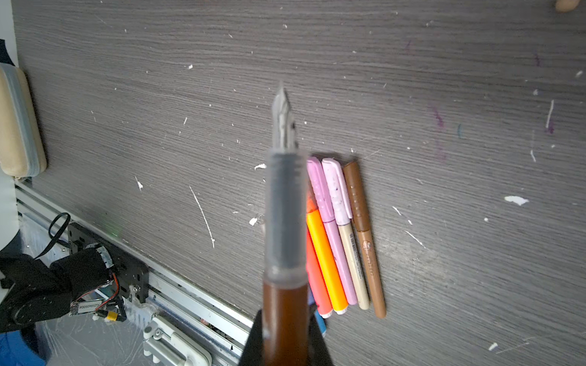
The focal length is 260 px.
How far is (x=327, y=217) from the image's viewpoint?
0.237 m

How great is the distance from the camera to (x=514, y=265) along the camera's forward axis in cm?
19.7

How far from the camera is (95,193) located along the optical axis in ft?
1.334

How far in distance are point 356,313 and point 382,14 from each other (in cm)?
25.2

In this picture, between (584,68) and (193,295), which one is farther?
(193,295)

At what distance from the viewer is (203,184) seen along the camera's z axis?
30.8 centimetres

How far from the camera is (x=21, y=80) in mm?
415

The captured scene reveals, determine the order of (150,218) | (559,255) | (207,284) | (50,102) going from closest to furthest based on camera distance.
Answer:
(559,255) < (207,284) < (150,218) < (50,102)

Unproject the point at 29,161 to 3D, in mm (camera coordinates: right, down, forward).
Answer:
(-454, -35, 423)

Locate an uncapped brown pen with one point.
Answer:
(284, 299)

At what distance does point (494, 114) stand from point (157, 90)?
34.1cm

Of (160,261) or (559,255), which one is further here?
(160,261)

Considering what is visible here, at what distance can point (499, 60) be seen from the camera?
6.94 inches

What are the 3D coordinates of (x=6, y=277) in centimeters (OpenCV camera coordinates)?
(-33.4, 10.3, 28.9)

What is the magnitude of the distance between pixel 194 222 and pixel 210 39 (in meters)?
0.204

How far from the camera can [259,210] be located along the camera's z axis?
0.924ft

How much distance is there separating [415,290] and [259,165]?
0.183 m

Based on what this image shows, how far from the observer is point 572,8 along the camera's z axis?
15.6 centimetres
